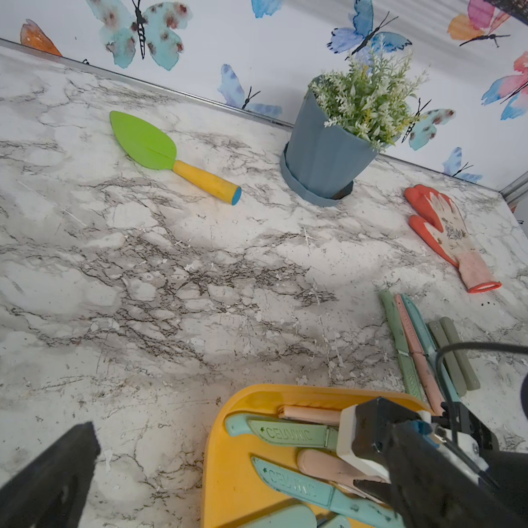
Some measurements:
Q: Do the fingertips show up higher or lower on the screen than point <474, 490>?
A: Higher
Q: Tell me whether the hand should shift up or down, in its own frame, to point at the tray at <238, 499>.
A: Down
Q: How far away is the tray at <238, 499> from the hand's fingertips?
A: Roughly 209 millimetres
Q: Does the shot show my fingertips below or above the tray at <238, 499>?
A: Above
